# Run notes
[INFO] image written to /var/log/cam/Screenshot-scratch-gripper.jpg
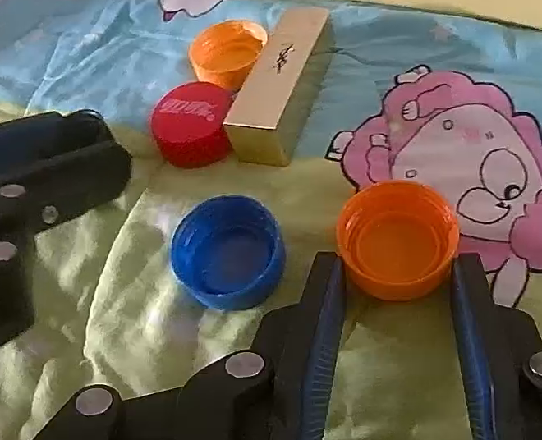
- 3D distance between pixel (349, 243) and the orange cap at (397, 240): 13 mm
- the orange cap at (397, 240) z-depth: 128 mm
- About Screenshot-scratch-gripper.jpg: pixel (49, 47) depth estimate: 228 mm
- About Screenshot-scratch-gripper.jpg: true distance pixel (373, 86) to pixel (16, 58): 184 mm
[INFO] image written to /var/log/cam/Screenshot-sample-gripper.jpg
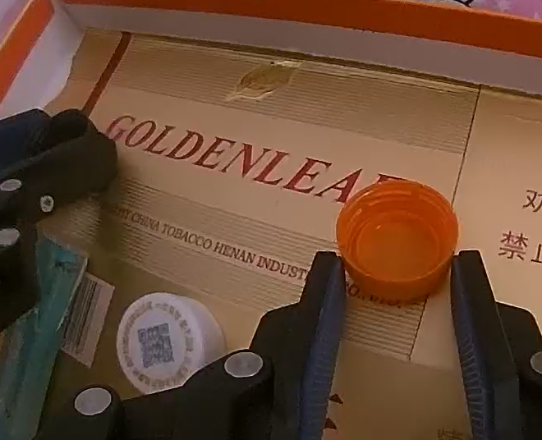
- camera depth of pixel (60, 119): 179 mm
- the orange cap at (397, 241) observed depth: 128 mm
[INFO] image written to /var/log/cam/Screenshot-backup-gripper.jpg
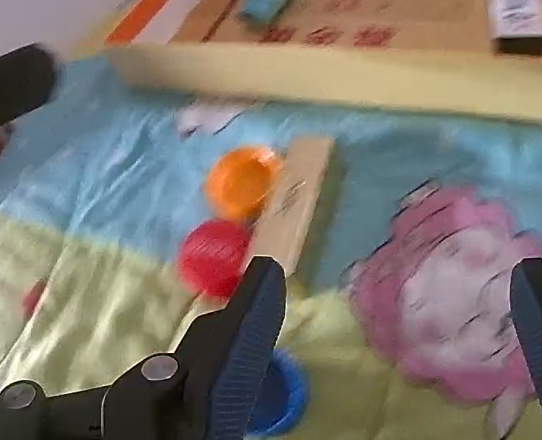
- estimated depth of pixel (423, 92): 192 mm
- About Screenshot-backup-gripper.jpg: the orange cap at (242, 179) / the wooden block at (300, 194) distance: 35 mm
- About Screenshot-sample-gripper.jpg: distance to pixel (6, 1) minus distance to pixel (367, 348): 147 mm
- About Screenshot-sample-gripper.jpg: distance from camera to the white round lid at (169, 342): 131 mm
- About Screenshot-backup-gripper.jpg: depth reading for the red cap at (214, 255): 185 mm
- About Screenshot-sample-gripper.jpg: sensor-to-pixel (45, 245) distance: 158 mm
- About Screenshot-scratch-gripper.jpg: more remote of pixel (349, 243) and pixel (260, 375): pixel (349, 243)
